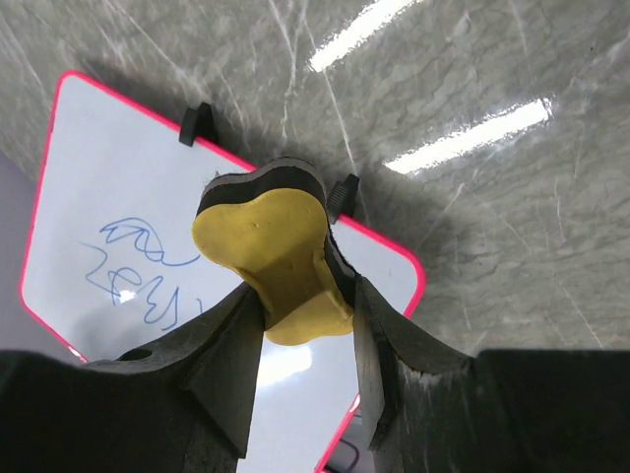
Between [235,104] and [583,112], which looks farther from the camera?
[235,104]

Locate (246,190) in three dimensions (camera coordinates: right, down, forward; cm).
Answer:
(-2.1, -1.2, 10.7)

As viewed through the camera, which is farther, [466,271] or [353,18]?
[466,271]

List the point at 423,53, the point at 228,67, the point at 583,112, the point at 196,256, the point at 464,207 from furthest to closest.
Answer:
the point at 196,256 > the point at 228,67 > the point at 464,207 > the point at 423,53 > the point at 583,112

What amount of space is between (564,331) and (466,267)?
90 mm

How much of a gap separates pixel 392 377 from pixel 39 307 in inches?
21.40

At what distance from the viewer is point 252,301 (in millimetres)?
117

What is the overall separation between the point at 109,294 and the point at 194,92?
0.231m

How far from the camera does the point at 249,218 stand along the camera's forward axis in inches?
4.17

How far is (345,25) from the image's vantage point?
23.8 centimetres

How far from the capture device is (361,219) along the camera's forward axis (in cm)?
33.9

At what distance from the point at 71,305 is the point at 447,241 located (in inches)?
16.38

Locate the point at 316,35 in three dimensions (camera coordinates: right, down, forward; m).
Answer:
(-0.004, -0.130, 0.252)

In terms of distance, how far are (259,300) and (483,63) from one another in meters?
0.181

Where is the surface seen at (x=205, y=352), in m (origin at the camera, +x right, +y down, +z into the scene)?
(-0.024, 0.024, 0.077)

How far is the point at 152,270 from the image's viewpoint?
1.250 ft

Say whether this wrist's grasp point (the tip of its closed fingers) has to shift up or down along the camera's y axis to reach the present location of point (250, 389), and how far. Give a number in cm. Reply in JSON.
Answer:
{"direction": "down", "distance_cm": 2.7}

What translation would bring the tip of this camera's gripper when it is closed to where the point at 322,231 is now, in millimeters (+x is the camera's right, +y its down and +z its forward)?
(5, -19, -37)

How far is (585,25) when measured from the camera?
0.590 ft

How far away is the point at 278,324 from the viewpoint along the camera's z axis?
5.50 inches

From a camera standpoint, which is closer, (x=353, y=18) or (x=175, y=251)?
(x=353, y=18)

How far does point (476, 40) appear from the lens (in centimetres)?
20.7

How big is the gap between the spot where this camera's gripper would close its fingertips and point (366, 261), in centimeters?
14.8

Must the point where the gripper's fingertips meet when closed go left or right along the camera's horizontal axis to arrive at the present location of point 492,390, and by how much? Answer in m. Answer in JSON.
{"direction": "right", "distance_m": 0.019}

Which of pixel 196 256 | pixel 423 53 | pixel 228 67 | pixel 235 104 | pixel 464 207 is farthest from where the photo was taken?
pixel 196 256

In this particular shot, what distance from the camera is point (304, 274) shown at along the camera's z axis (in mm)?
123

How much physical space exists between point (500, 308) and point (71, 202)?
44.3 cm
